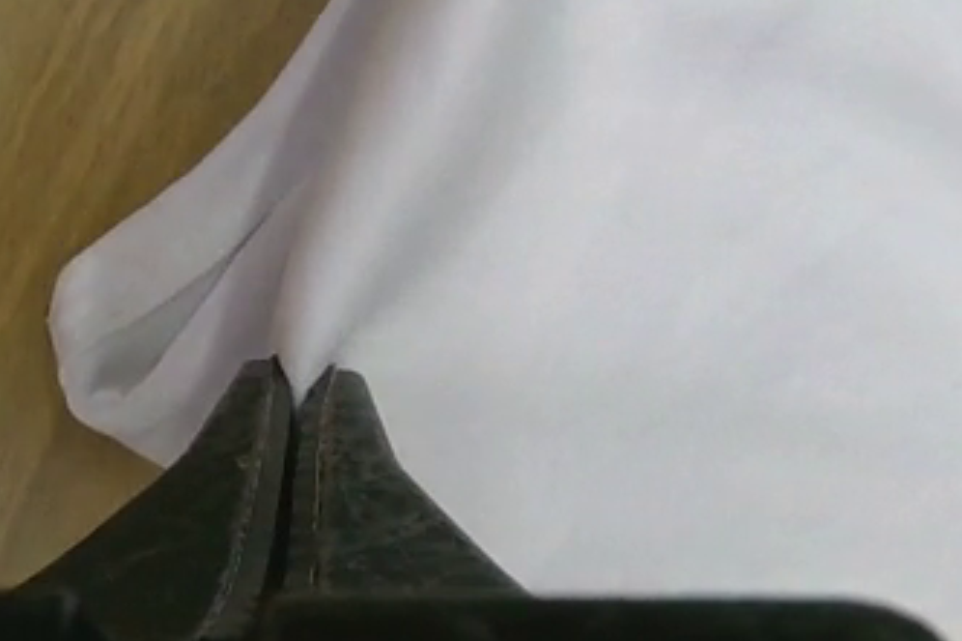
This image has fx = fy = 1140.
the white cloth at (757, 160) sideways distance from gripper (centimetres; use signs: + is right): 7.2
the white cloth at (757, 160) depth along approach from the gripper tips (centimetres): 4.7
